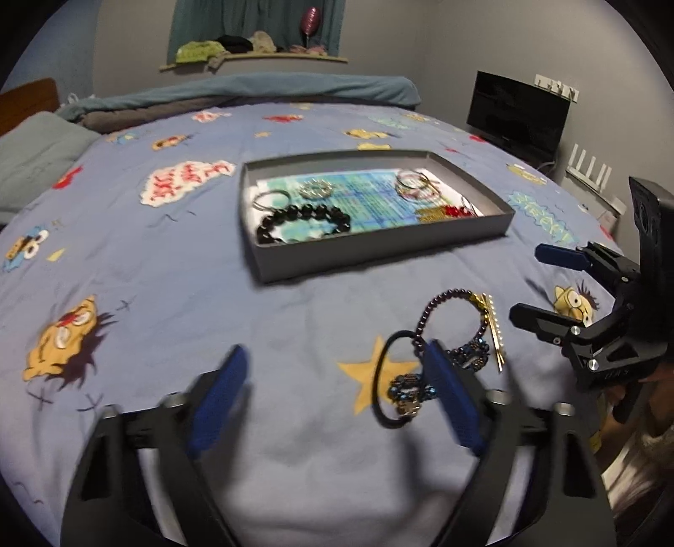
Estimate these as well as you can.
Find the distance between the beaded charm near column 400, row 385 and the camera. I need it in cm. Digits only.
14.4
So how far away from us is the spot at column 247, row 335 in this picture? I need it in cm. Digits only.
15.9
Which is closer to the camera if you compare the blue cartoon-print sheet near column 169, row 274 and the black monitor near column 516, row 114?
blue cartoon-print sheet
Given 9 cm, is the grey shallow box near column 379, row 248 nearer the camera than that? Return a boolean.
false
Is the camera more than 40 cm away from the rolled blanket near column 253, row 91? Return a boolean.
true
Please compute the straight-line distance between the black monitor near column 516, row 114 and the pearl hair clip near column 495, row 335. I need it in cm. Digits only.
168.5
